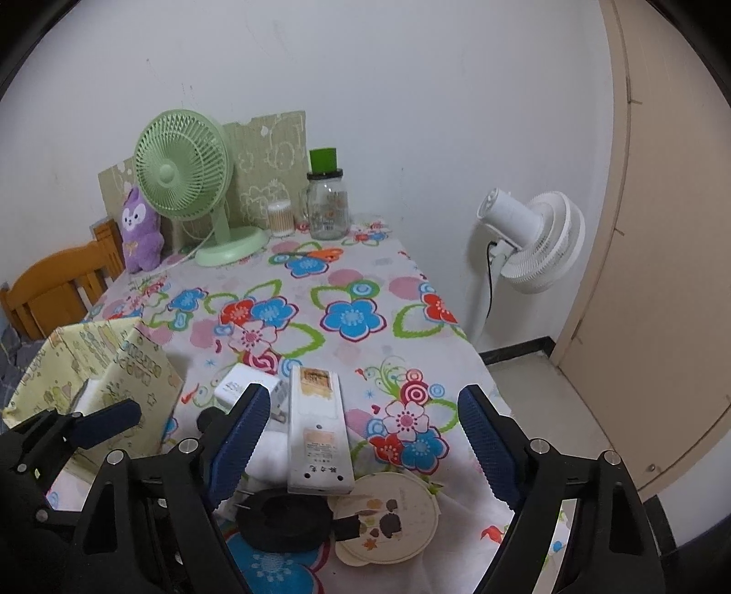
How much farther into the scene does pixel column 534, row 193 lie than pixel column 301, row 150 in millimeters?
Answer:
Estimated 141 mm.
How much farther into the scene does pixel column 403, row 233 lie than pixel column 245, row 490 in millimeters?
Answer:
Estimated 555 mm.
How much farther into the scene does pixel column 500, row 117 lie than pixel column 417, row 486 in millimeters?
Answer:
Estimated 379 mm.
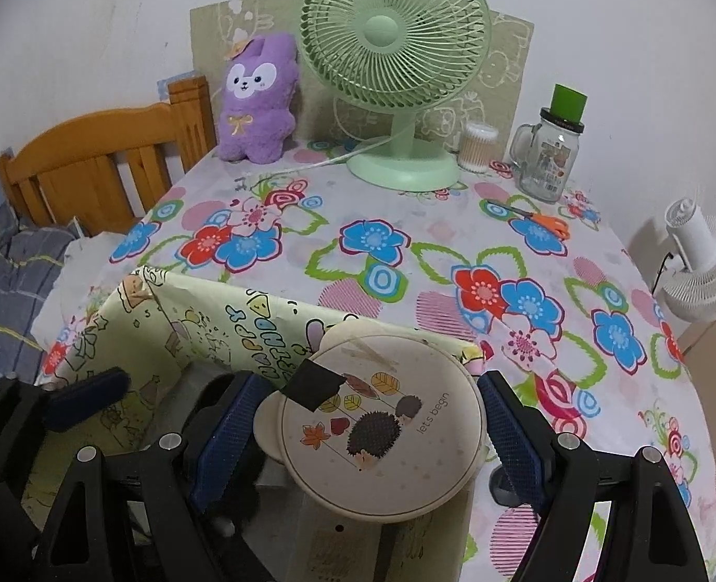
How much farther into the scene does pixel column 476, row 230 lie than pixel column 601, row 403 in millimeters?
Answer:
Estimated 155 mm.
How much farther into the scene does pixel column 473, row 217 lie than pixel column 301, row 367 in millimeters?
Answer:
Estimated 260 mm.
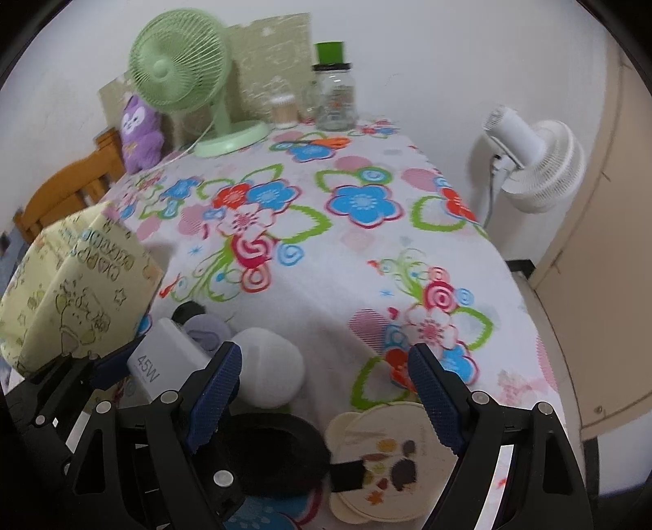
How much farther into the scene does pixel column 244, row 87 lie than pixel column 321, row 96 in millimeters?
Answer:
Estimated 65 mm.
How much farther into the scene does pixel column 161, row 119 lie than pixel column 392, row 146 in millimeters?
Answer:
Estimated 73 mm.
